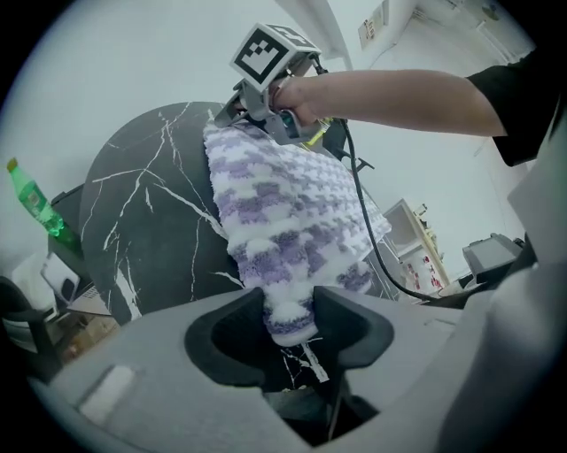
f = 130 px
Along the camera's viewing axis, the spot at (337, 113) is 0.139 metres out.
The distance from the camera to the spot at (243, 294) is 0.080 metres.
From the viewpoint of this photo, the spot at (325, 111) is 0.141 metres away.
